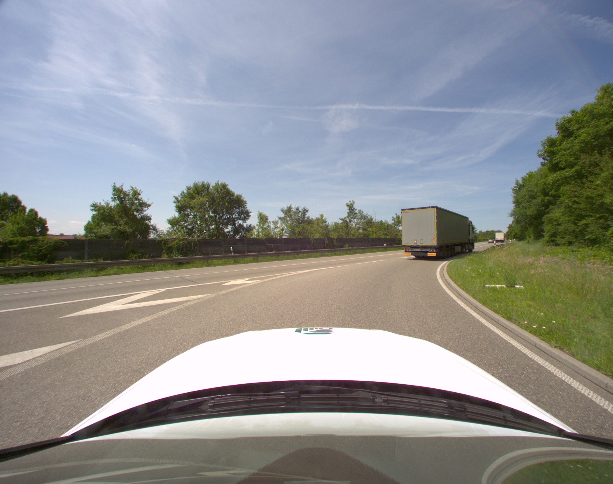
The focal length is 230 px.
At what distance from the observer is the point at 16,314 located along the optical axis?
207 inches

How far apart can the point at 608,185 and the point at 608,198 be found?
2.46m

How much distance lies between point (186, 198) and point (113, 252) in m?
15.9

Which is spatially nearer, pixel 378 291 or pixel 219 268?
pixel 378 291

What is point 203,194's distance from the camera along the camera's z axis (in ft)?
81.5

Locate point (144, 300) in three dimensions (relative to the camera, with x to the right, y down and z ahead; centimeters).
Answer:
(-459, 162, 634)

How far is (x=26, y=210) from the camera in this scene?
29.7 m

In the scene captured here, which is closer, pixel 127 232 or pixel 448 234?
pixel 448 234

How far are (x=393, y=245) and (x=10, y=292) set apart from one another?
3946cm

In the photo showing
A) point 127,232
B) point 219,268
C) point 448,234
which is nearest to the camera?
point 219,268

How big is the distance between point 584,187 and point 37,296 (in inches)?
1198

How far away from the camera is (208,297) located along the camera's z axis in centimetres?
639

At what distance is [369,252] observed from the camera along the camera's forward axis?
3021 cm

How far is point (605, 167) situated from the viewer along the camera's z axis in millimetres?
13786

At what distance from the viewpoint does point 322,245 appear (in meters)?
26.9

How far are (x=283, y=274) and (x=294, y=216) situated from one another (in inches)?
824

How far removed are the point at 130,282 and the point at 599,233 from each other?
941 inches

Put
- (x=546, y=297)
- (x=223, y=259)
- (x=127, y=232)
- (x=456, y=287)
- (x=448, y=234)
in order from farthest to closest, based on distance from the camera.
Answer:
1. (x=127, y=232)
2. (x=448, y=234)
3. (x=223, y=259)
4. (x=456, y=287)
5. (x=546, y=297)

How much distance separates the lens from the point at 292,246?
77.9ft

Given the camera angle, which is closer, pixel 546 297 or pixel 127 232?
pixel 546 297

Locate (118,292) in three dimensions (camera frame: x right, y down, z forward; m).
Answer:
(-6.22, 1.67, 7.41)

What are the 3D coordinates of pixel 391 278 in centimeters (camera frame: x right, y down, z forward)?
(329, 153, 936)

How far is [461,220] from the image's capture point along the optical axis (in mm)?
23130
